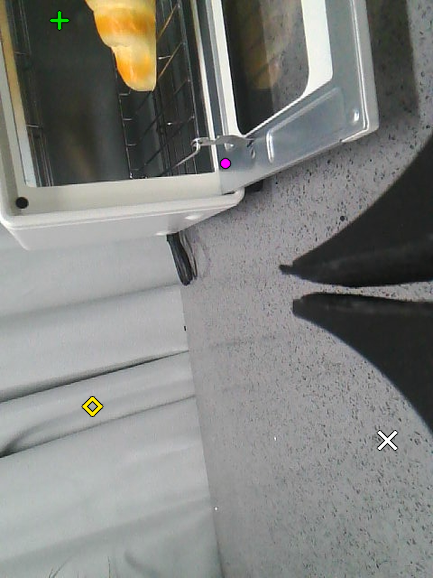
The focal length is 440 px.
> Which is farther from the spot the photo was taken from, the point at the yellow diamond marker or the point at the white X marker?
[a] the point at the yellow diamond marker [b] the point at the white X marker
a
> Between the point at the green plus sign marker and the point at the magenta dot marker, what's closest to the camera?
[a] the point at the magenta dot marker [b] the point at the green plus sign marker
a
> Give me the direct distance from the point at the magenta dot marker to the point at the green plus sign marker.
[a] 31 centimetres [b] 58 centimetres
a
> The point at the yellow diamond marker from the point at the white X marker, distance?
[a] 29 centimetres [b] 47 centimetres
b
